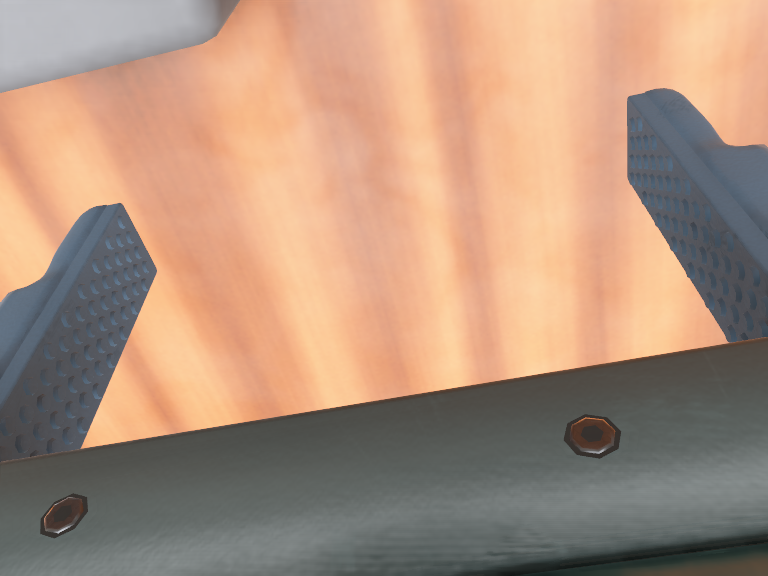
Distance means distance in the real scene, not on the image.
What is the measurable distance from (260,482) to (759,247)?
0.243ft

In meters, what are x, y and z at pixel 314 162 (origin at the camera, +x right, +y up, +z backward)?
(-0.024, 0.043, -0.231)

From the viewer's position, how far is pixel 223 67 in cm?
21.2

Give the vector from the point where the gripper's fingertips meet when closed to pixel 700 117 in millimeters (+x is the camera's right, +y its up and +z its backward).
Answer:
(61, 9, 27)

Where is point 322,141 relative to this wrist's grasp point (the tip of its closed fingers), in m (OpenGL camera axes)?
(-0.018, 0.027, -0.076)

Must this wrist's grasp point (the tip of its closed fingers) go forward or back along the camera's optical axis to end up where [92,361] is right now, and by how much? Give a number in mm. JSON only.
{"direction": "back", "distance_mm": 22}

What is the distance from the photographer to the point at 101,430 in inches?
12.46

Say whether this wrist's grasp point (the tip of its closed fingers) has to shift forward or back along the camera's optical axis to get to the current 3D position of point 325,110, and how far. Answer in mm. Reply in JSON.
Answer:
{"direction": "forward", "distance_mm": 69}

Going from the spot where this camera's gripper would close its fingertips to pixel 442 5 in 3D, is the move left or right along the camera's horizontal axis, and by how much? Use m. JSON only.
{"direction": "right", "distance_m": 0.020}

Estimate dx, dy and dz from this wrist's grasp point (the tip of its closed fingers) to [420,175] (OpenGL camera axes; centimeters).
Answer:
(1.5, 1.7, -8.3)

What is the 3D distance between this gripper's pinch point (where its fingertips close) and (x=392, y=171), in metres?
0.084

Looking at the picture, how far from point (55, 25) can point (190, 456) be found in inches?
5.12

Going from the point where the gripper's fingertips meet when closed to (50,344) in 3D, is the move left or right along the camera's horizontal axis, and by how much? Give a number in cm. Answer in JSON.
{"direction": "left", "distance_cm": 5.5}

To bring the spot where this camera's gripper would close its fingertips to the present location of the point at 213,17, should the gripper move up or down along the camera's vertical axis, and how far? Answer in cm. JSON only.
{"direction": "up", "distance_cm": 4.1}

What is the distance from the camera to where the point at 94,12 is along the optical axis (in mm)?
154

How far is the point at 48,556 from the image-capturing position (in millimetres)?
62

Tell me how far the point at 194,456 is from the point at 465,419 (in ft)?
0.090

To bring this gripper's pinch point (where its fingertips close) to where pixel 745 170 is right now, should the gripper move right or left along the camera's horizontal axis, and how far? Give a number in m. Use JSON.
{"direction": "right", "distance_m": 0.060}

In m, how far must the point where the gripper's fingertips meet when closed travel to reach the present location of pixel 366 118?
0.078

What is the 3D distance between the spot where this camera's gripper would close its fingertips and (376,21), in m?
0.078
